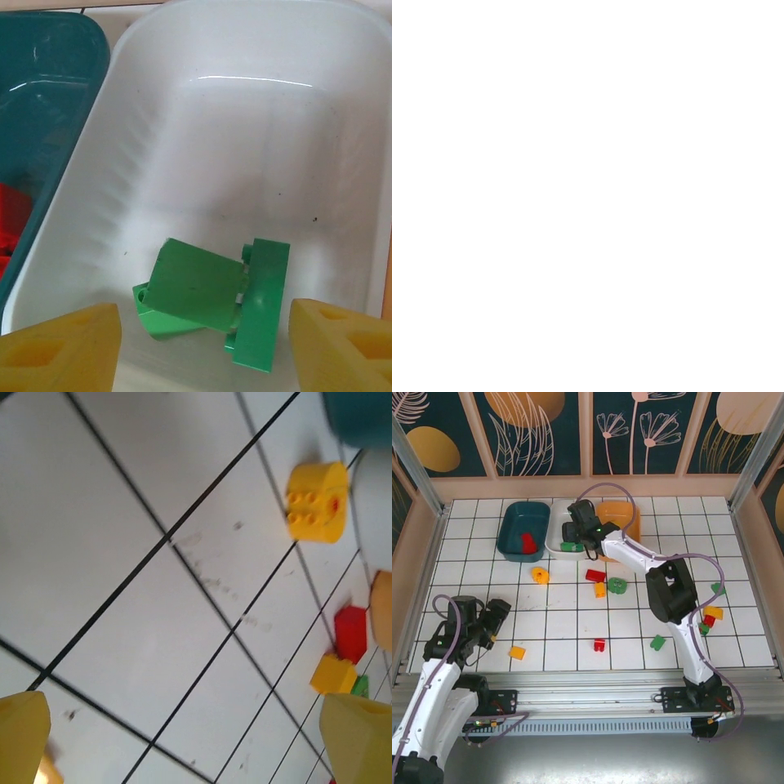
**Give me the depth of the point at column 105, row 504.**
0.163 meters

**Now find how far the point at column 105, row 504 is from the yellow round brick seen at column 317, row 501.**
0.162 meters

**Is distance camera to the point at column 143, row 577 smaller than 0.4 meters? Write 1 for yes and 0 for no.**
1

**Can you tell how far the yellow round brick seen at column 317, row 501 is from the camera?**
0.245 meters

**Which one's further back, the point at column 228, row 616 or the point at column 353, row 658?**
The point at column 353, row 658

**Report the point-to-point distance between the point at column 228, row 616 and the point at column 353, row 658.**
0.217 meters

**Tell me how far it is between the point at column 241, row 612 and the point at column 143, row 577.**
0.098 meters

